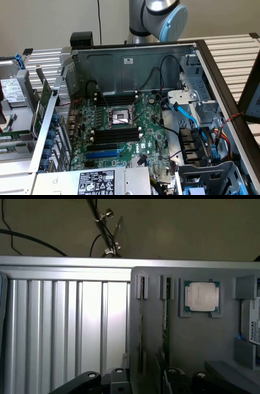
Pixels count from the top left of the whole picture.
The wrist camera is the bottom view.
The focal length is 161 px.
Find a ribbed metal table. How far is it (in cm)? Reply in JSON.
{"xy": [65, 328], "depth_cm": 25.3}
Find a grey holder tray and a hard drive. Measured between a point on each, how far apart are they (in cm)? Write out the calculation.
Grey holder tray: at (195, 341), depth ≈ 24.5 cm
Hard drive: at (252, 325), depth ≈ 21.5 cm
Gap across the image ≈ 7.2 cm
Depth gap = 24.5 − 21.5 = 3.0 cm
Total distance = √(gap across the image² + depth gap²) = √(7.2² + 3.0²) = 7.8 cm
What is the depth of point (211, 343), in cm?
24.5
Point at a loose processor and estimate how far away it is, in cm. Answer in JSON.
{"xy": [201, 296], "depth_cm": 23.1}
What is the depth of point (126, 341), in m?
0.255
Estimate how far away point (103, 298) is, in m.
0.255
